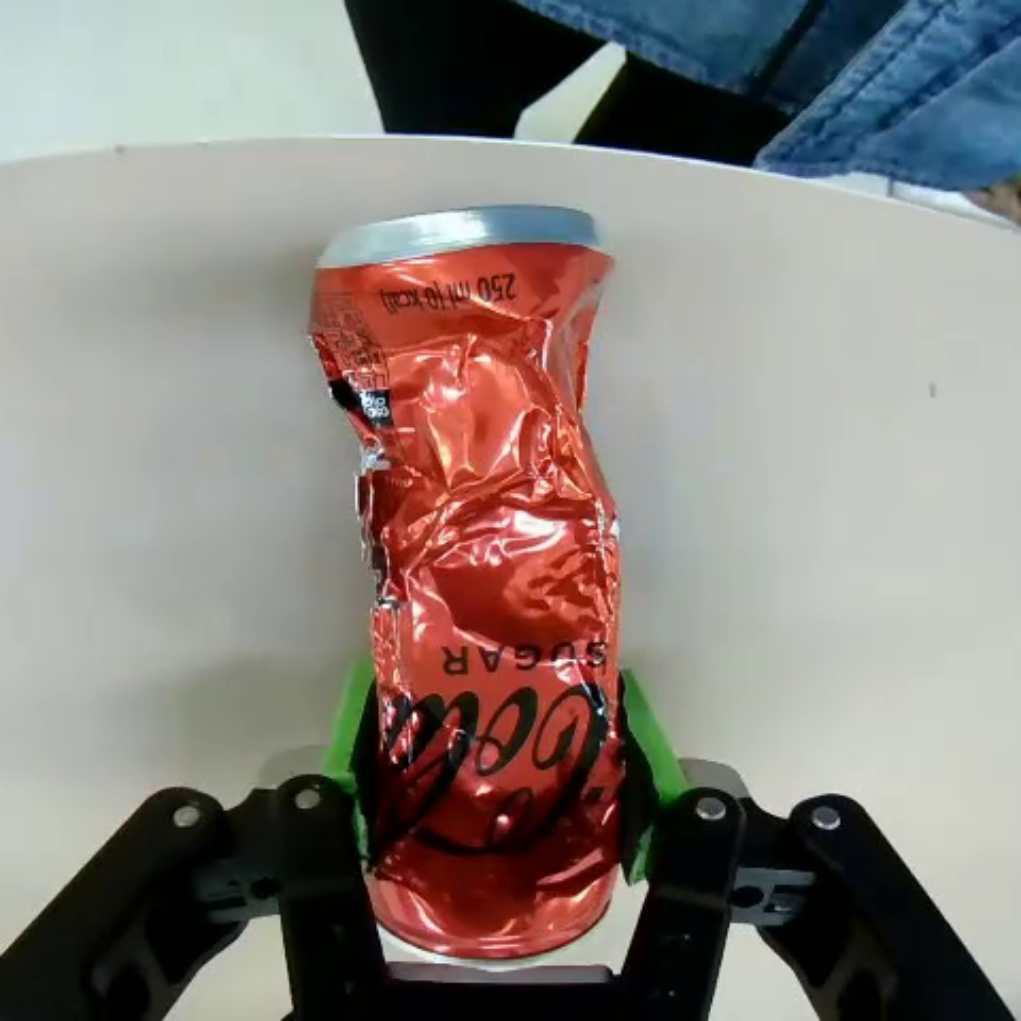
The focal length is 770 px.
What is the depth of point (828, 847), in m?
0.09
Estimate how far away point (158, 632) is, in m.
0.15
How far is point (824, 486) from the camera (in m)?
0.15
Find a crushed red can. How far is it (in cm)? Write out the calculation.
Position in the image: (449, 317)
Opposite edges: (377, 584), (617, 579)
Size in the image = √((617 - 377)² + (584 - 579)²) = 240 px
Physical size ≈ 3.8 cm
Depth = focal length × physical size / size in the image = 770 × 3.8 / 240 = 12.2 cm
